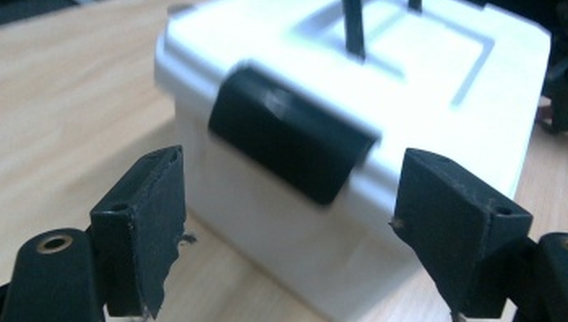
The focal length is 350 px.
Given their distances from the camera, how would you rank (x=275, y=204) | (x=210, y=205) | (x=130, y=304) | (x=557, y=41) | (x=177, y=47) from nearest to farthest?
1. (x=130, y=304)
2. (x=177, y=47)
3. (x=275, y=204)
4. (x=210, y=205)
5. (x=557, y=41)

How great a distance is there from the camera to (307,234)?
0.669 feet

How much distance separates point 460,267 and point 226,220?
0.18 m

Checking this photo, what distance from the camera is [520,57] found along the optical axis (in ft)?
0.82

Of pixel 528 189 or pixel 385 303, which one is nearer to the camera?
pixel 385 303

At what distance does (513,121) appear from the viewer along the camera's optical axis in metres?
0.19

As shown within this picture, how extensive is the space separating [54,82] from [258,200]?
0.879ft

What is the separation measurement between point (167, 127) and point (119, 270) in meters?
0.27

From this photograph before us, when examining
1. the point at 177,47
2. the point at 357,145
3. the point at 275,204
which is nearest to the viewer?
the point at 357,145

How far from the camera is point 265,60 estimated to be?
18.0 centimetres

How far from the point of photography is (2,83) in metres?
0.32

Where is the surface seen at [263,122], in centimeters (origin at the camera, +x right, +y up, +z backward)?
(-0.9, 1.6, -15.0)

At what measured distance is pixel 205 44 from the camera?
0.18 m

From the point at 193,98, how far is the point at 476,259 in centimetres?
15.2

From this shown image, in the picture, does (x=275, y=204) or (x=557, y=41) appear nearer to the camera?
(x=275, y=204)

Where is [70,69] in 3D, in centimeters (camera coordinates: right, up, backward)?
(-22.5, 9.7, -35.2)

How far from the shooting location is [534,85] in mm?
226

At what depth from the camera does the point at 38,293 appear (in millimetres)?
52

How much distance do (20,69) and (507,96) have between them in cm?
42.1

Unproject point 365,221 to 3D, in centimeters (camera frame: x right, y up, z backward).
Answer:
(3.7, -2.8, -16.4)

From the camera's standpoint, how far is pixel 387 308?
24.6 cm

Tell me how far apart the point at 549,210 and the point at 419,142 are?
27.7 centimetres
